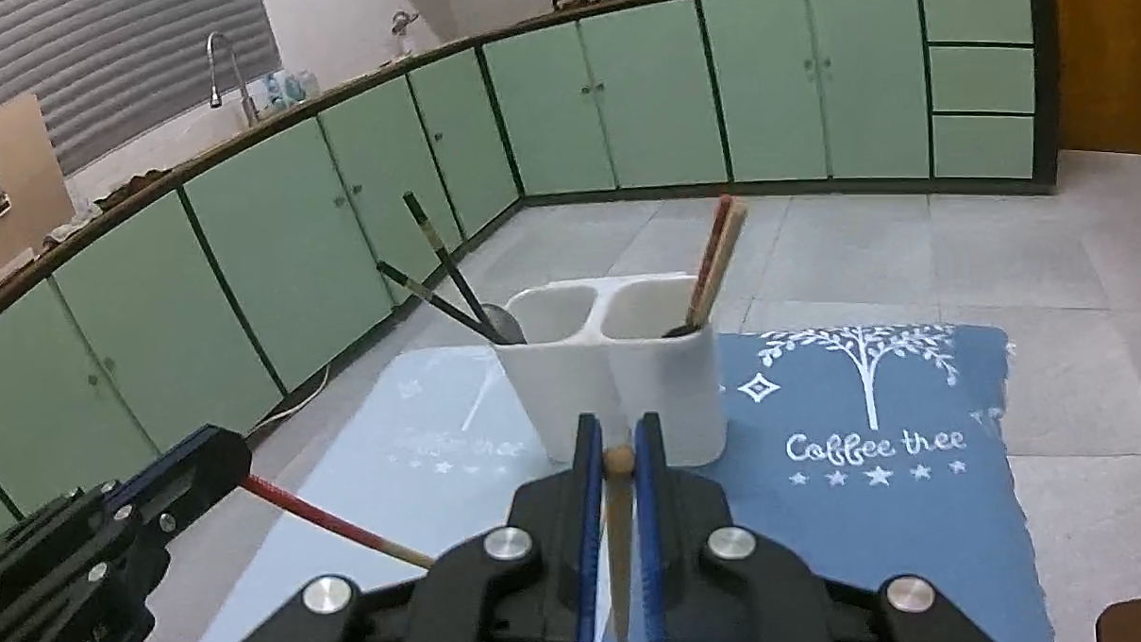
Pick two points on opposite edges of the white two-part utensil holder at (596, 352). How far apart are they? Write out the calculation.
Real span ≈ 14.5 cm
Edges: (507, 379), (718, 368)
Span in pixels = sqrt((718 - 507)^2 + (379 - 368)^2) = 211 px
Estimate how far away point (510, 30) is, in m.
2.091
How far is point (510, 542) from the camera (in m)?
0.075
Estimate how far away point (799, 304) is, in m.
1.433
